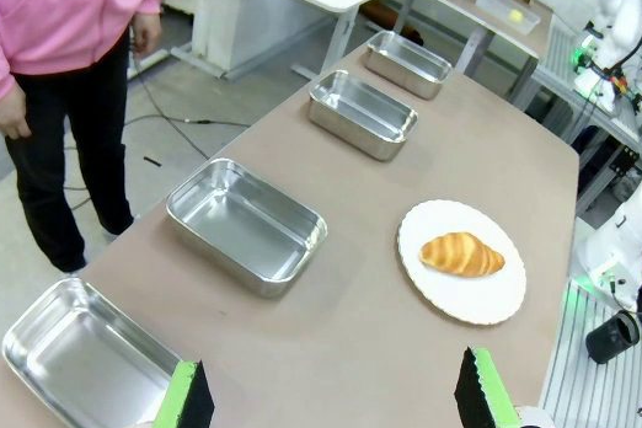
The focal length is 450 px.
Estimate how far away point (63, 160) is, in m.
1.004
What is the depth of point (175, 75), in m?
2.151
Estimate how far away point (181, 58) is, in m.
2.218
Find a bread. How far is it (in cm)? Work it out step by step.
Pixel: (460, 253)
Endpoints: (462, 231), (462, 276)
Size in the image = 276 - 231 = 45 px
Real size ~ 6.6 cm
Distance = focal length * real size / size in the image = 450 * 6.6 / 45 = 66.0 cm
